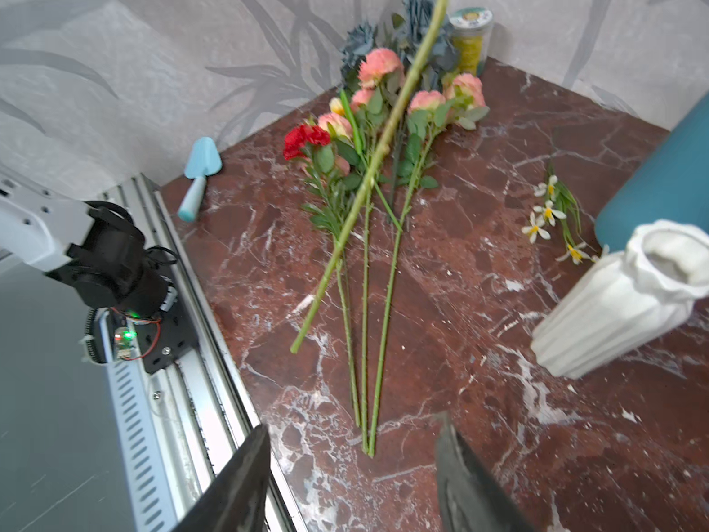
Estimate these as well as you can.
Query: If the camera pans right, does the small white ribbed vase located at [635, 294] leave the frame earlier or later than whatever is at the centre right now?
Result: later
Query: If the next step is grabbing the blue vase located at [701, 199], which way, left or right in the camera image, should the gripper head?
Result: right
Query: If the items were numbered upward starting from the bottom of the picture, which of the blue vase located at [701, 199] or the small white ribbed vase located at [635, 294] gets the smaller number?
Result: the small white ribbed vase
